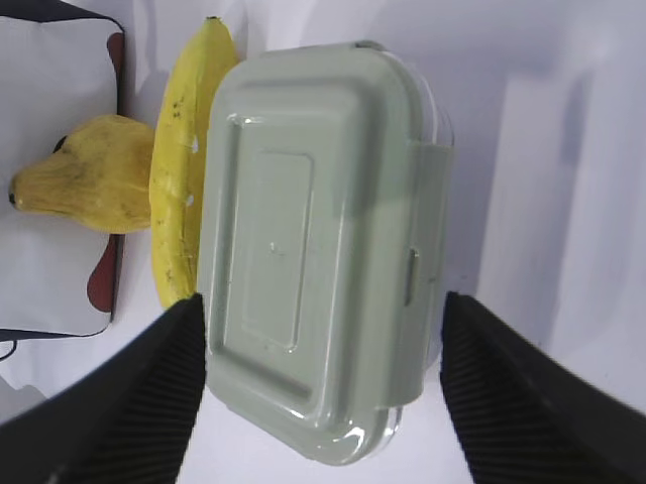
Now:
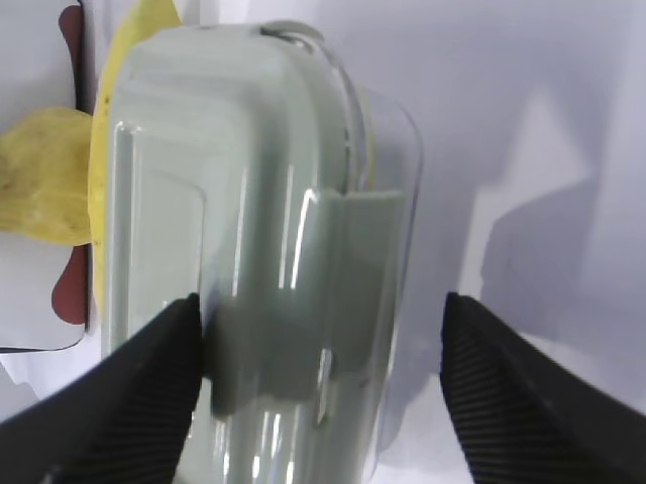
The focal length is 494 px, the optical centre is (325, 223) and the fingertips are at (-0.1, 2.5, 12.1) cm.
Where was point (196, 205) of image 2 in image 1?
[304, 168]
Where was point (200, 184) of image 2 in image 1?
[308, 152]
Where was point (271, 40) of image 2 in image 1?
[367, 50]
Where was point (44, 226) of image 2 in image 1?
[102, 213]
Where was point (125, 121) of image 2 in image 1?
[238, 113]
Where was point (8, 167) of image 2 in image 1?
[78, 161]
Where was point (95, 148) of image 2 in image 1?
[159, 145]
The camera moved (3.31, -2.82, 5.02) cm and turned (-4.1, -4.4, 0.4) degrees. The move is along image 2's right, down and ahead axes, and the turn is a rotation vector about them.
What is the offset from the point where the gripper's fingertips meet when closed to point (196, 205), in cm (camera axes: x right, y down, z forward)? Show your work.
In image 1: (304, 168)
Lens distortion: small
Without the rotation = (304, 168) rotated by (4.1, 4.4, -0.4) degrees = (341, 132)
Shift in x = 341 - 196 = 145 px
Pixels from centre = 341 - 325 = 16 px
Depth = (focal length * move right - pixels from centre * move ahead) / shift = (494 * 3.31 - 16 * 5.02) / 145 = (1635.14 - 80.32) / 145 = 1554.82 / 145 = 10.7 cm
Right of the camera = (x - centre x) * depth / focal length = (196 - 325) * 10.7 / 494 = -2.8 cm
Down from the camera = (y - centre y) * depth / focal length = (205 - 223) * 10.7 / 494 = -0.4 cm
Offset = (right, down, depth) - fingertips = (-2.8, -0.4, 10.7) - (-0.1, 2.5, 12.1) = (-2.7, -2.9, -1.4) cm
If I closed now, would that point be between the fingertips? no
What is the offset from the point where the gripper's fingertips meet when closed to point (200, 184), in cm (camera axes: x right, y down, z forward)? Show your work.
In image 1: (308, 152)
Lens distortion: small
Without the rotation = (308, 152) rotated by (4.1, 4.4, -0.4) degrees = (345, 115)
Shift in x = 345 - 200 = 145 px
Pixels from centre = 345 - 325 = 20 px
Depth = (focal length * move right - pixels from centre * move ahead) / shift = (494 * 3.31 - 20 * 5.02) / 145 = (1635.14 - 100.4) / 145 = 1534.74 / 145 = 10.6 cm
Right of the camera = (x - centre x) * depth / focal length = (200 - 325) * 10.6 / 494 = -2.7 cm
Down from the camera = (y - centre y) * depth / focal length = (184 - 223) * 10.6 / 494 = -0.8 cm
Offset = (right, down, depth) - fingertips = (-2.7, -0.8, 10.6) - (-0.1, 2.5, 12.1) = (-2.6, -3.3, -1.5) cm
If I closed now, would that point be between the fingertips? no
